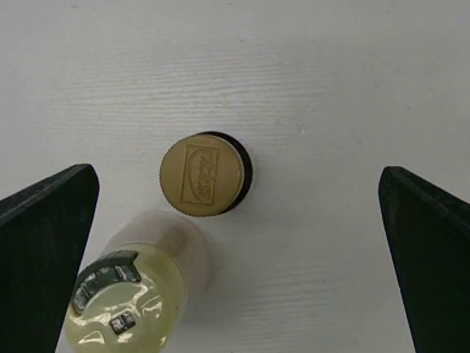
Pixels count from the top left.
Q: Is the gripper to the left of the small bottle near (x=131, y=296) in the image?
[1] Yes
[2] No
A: 2
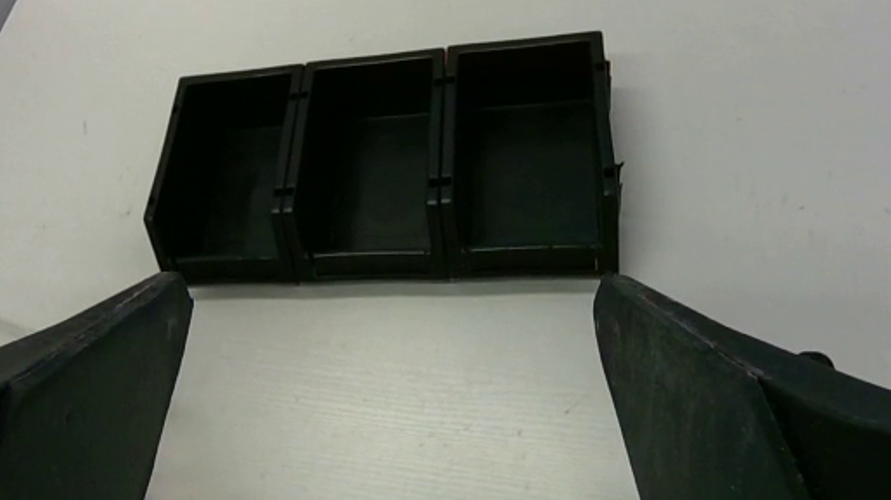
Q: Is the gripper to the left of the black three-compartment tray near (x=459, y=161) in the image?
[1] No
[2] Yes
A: 2
